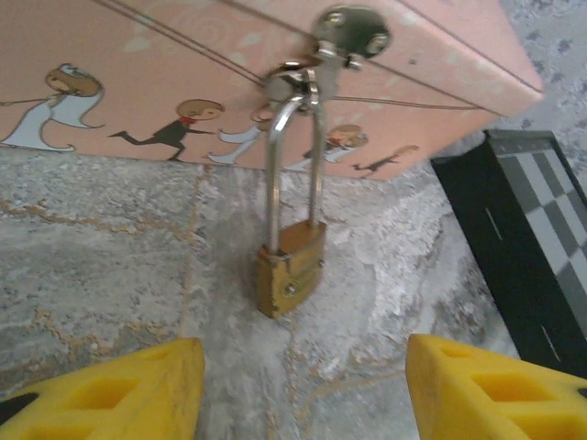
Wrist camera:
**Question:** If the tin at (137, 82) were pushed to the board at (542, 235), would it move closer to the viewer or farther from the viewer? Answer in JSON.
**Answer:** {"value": "farther"}

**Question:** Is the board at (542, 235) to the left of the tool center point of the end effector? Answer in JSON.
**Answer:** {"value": false}

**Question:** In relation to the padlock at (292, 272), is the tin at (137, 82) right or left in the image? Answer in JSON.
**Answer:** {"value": "left"}

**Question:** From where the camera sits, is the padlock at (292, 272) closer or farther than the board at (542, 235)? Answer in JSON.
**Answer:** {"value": "closer"}

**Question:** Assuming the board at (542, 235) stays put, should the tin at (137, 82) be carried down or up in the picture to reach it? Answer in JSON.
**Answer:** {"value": "down"}

